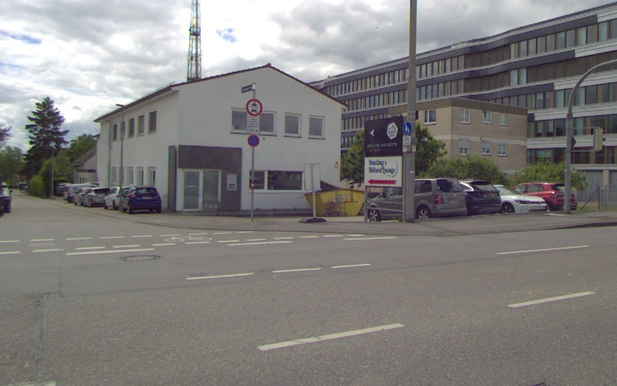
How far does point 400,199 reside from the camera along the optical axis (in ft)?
56.0

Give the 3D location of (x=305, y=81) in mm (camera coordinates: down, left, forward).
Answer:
(-6794, 170, 32534)

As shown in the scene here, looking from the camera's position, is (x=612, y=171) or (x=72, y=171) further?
(x=72, y=171)

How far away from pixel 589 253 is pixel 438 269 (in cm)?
393

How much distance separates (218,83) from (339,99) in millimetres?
8417

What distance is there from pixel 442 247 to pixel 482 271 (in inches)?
103

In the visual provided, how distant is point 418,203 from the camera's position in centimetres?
1851

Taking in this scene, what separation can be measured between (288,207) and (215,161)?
5422 millimetres

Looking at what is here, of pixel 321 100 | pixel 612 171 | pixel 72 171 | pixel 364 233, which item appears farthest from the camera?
pixel 72 171

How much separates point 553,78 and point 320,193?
46208 millimetres

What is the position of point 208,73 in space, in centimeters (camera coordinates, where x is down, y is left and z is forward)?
(-650, 562, 2927)

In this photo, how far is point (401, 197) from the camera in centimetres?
1709

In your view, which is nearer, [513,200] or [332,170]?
[513,200]

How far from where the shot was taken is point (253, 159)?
30996mm

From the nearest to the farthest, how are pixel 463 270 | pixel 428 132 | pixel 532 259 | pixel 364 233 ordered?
pixel 463 270
pixel 532 259
pixel 364 233
pixel 428 132

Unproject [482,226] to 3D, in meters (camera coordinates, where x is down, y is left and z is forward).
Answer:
(0.96, -5.16, 15.09)

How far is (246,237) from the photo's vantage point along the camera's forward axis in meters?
12.2

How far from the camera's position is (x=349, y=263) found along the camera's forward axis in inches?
338

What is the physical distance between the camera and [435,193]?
696 inches

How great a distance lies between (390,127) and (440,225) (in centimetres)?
383

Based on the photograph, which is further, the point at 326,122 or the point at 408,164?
the point at 326,122

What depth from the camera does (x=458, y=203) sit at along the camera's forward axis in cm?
1803

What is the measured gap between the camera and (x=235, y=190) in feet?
99.6
